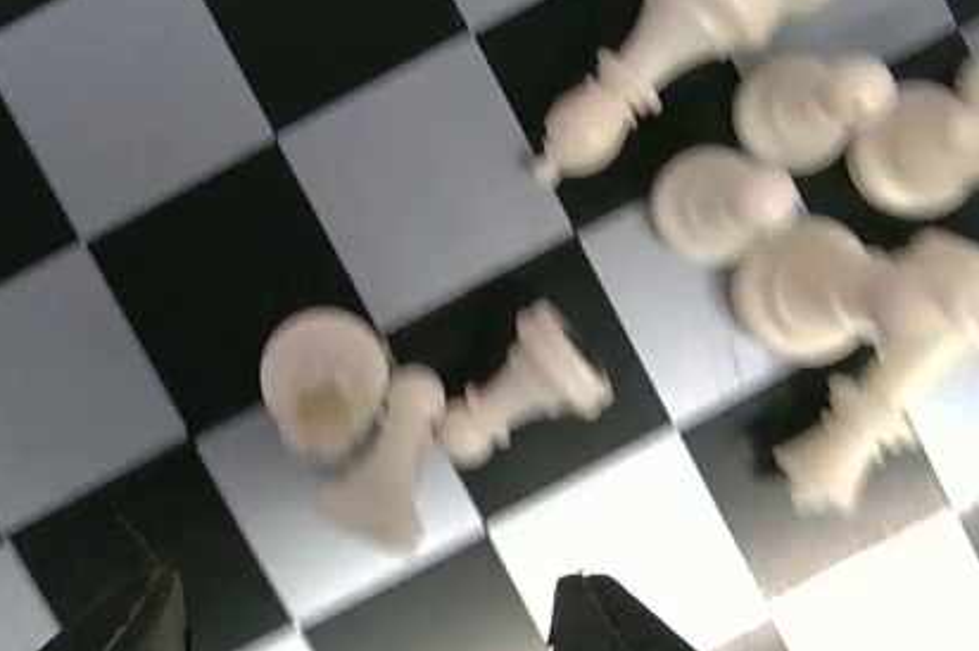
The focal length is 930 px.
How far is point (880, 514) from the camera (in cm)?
13.8
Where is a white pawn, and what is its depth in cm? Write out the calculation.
Location: (797, 108)
Edges: (813, 58), (813, 169)
Apparent size = 169 - 58 = 111 px
Actual size ~ 1.5 cm
Depth = focal length * actual size / apparent size = 930 * 1.5 / 111 = 12.6 cm
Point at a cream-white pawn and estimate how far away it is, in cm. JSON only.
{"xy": [545, 381], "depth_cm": 12.3}
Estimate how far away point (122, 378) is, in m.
0.135
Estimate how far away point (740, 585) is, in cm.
13.8
